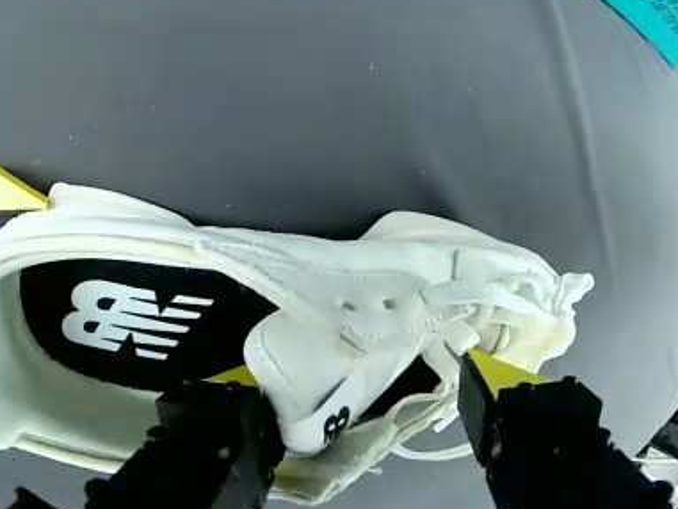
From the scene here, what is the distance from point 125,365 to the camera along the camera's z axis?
0.405 ft

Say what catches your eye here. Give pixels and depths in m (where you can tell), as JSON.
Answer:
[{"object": "laces", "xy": [525, 314]}, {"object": "tongue", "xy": [346, 355]}, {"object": "black insole", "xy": [132, 314], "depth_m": 0.121}]

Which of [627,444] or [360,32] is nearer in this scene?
[360,32]

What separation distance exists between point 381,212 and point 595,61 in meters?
0.268

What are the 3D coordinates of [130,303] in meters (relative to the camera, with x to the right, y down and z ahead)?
(-0.075, 0.019, 0.120)

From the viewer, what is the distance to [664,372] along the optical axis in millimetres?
415

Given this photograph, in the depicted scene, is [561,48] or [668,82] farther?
[668,82]

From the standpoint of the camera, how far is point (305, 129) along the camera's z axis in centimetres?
17.3

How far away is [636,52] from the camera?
0.285 meters

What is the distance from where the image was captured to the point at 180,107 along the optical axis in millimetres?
151

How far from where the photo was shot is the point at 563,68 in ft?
0.768

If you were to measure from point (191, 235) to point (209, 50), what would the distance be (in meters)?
0.112

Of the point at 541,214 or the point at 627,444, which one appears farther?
the point at 627,444

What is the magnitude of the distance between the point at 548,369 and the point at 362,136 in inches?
9.53

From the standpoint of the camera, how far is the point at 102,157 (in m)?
0.141

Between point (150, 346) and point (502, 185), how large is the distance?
21.6 cm

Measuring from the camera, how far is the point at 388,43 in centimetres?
18.1

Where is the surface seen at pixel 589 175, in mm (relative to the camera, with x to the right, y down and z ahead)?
(210, -63, 258)
